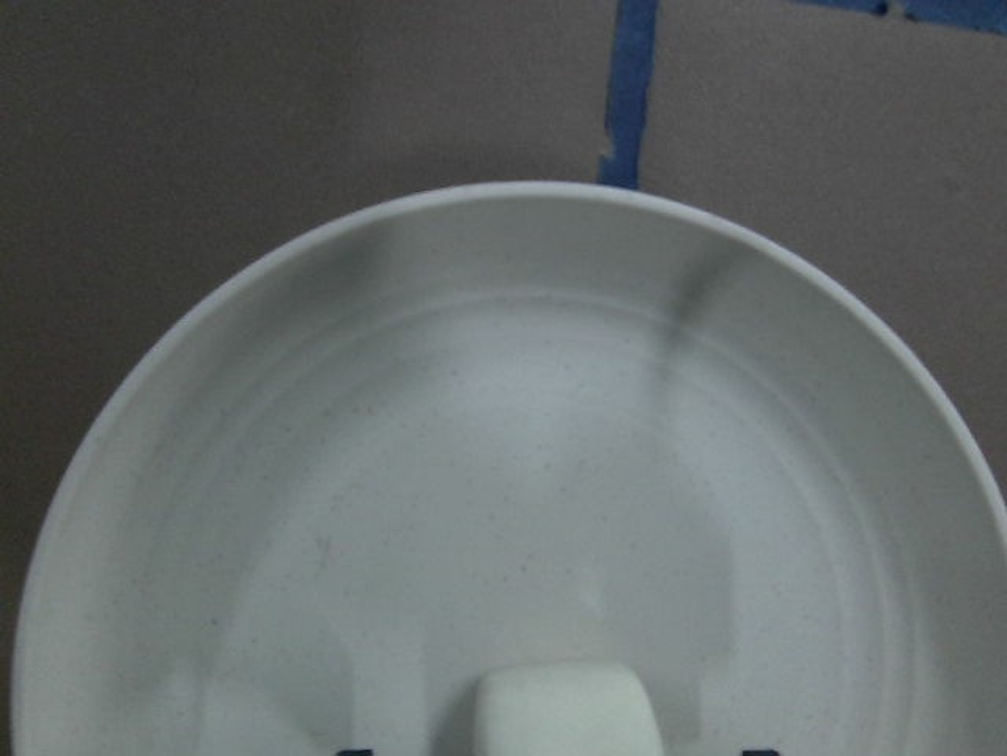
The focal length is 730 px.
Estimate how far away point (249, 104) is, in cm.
16.8
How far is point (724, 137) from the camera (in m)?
0.174
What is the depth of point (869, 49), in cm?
17.6
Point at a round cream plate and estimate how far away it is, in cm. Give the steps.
Position in the image: (472, 396)
Opposite edges: (509, 183), (509, 667)
Apparent size = 667 - 183 = 484 px
Physical size ~ 10.9 cm
Depth = focal length * physical size / apparent size = 730 * 10.9 / 484 = 16.4 cm
